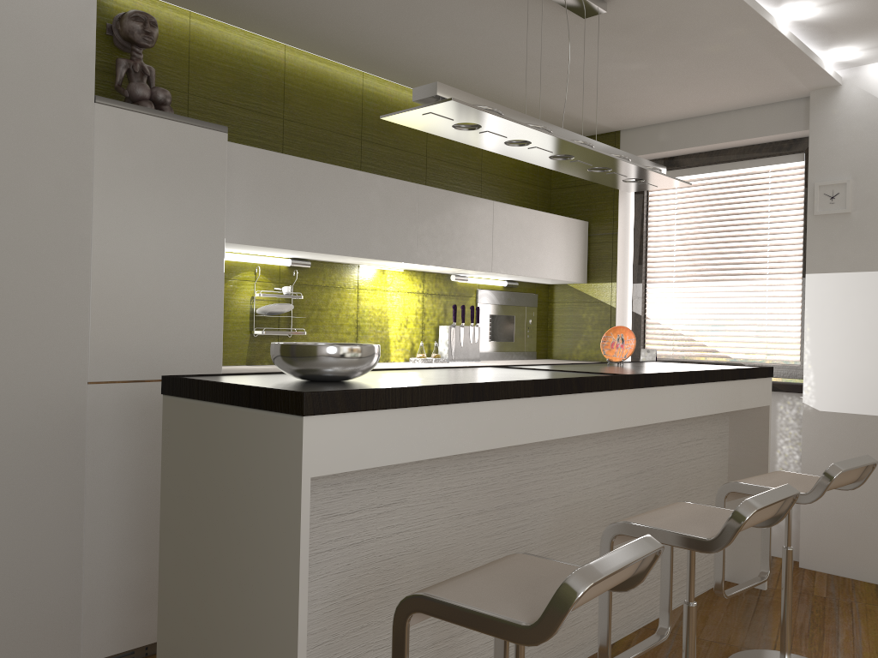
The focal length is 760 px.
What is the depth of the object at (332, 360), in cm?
218.1
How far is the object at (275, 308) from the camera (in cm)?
371.2
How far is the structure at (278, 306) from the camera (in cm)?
377.1
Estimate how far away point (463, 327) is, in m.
4.628
